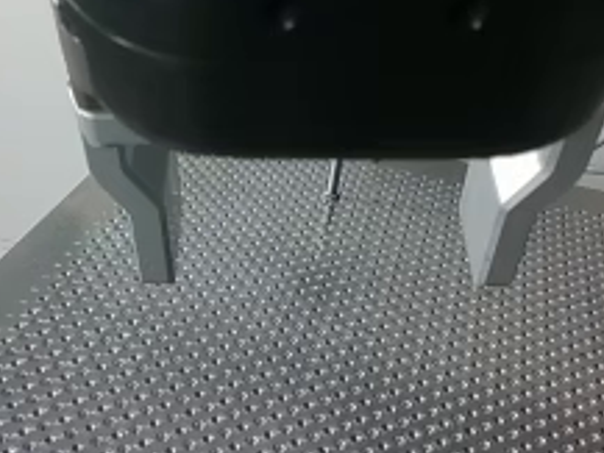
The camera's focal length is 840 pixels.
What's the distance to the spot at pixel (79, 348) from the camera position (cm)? About 65.7 cm
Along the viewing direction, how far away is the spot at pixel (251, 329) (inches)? About 27.8 in
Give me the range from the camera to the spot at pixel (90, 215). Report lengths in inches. About 32.4 in
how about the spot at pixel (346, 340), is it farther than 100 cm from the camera No
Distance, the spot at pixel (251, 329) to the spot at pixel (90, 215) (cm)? About 22.5 cm
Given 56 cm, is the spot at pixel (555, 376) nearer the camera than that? No
